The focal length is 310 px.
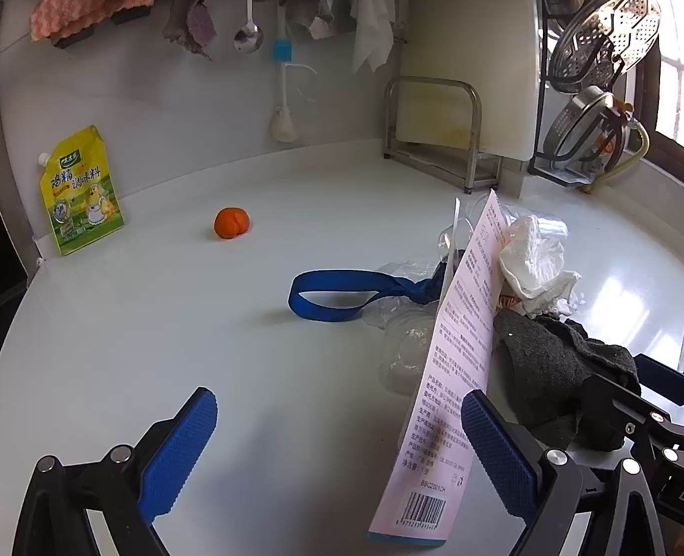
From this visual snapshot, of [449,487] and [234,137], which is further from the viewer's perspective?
[234,137]

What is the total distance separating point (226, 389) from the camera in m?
0.167

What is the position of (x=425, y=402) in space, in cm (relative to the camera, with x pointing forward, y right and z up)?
(10.9, 3.3, -4.8)

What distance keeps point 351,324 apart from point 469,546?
0.159 m

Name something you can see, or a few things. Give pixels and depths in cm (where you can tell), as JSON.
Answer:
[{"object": "card", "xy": [444, 405], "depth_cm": 11.5}, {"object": "yellow seasoning pouch", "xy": [82, 191]}, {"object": "orange peel ball", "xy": [231, 222], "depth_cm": 30.9}, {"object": "clear plastic bag", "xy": [404, 351]}]

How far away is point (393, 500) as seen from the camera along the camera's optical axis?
0.086 metres

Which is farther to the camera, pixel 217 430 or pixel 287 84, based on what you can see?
pixel 287 84

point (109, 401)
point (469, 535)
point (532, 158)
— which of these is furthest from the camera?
point (532, 158)

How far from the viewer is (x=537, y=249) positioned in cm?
16.0

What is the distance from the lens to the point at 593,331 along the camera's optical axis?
0.638 ft

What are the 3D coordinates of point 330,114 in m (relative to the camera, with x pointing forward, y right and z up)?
(0.490, -0.020, 0.291)

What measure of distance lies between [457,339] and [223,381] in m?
0.138

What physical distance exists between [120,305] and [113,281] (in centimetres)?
5.7

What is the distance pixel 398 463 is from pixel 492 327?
0.104 metres

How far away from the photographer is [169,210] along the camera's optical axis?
410 millimetres

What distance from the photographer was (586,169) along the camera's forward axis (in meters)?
0.468

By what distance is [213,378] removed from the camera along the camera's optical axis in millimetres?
173

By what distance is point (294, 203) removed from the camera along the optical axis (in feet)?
1.271
